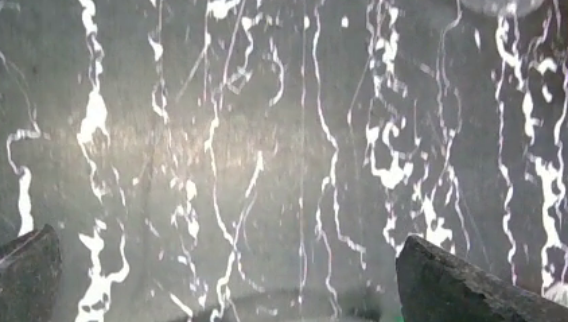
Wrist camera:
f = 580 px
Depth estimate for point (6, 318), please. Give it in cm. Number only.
11.1
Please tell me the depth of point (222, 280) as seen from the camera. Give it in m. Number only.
0.339
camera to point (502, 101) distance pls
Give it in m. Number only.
0.422
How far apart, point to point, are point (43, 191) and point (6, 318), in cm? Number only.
20.8
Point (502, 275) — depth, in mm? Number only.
414
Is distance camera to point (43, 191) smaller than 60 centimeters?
yes
